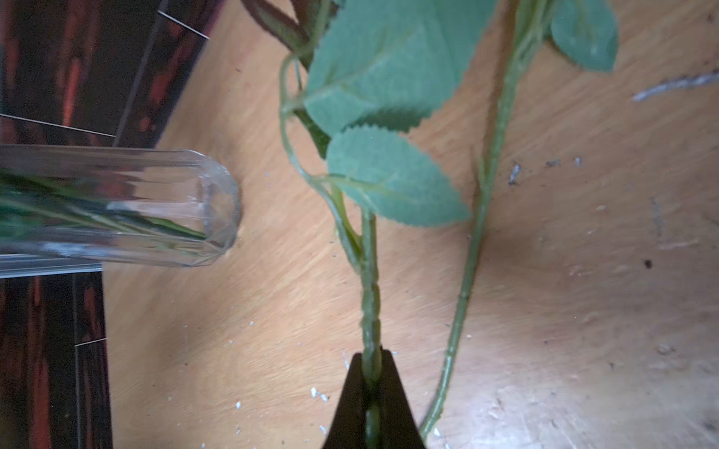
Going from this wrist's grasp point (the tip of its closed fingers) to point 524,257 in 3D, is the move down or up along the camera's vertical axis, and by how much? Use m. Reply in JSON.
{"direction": "up", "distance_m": 0.035}

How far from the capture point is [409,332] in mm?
147

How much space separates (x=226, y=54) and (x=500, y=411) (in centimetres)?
38.8

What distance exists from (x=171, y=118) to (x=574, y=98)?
495 mm

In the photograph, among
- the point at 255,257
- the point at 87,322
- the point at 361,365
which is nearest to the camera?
the point at 361,365

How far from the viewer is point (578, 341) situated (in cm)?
10.4

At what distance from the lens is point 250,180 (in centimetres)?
25.2

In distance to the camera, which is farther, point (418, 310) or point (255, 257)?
point (255, 257)

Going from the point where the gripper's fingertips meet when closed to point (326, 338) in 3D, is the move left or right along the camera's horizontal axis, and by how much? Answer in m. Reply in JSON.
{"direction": "left", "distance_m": 0.028}

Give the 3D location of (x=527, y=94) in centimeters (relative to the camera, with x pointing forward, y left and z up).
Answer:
(11.7, -7.6, 5.5)

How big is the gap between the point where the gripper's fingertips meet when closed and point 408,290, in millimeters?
61

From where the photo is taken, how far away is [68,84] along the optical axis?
1.133ft

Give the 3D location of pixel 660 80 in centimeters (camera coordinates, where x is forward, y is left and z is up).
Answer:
(9.2, -10.9, 4.9)

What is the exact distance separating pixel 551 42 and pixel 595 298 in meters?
0.104

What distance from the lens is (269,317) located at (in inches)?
8.96

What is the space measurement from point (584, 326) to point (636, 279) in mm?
25

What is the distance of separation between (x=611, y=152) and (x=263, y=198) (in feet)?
0.785

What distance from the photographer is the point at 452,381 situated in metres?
0.132

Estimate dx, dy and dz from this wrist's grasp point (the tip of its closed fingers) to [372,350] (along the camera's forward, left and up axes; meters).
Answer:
(-0.013, -0.002, 0.012)

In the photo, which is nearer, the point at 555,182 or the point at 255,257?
the point at 555,182

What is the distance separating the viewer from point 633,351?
3.72 inches

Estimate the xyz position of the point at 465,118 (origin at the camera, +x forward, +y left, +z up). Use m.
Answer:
(0.133, -0.054, 0.051)

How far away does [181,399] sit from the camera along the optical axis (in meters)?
0.335

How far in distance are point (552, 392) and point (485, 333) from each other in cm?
3.2

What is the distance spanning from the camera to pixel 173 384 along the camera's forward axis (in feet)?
1.152

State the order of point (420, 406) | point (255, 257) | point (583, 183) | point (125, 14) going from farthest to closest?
point (125, 14) > point (255, 257) > point (420, 406) > point (583, 183)

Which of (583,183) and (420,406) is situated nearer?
(583,183)
